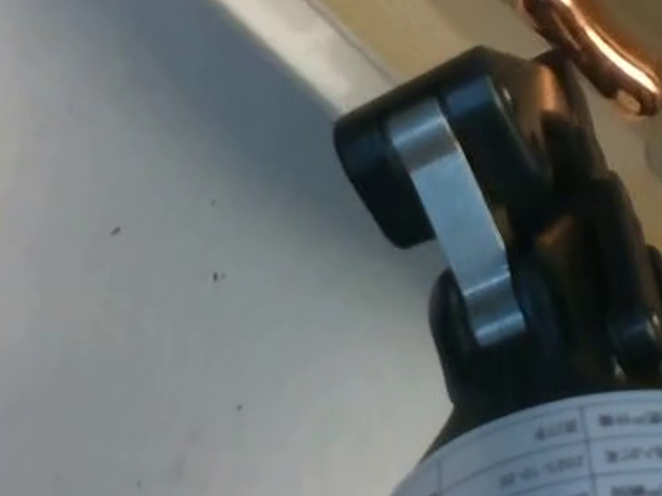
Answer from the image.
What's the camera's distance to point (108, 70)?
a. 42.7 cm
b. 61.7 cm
a
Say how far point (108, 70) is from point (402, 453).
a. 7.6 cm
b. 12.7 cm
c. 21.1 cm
c
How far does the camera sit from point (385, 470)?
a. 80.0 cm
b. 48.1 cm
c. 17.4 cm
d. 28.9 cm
b
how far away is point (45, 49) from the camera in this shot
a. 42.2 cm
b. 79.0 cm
a
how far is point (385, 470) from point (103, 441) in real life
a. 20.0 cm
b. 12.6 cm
b
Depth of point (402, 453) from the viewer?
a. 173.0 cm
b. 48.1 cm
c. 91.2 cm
b
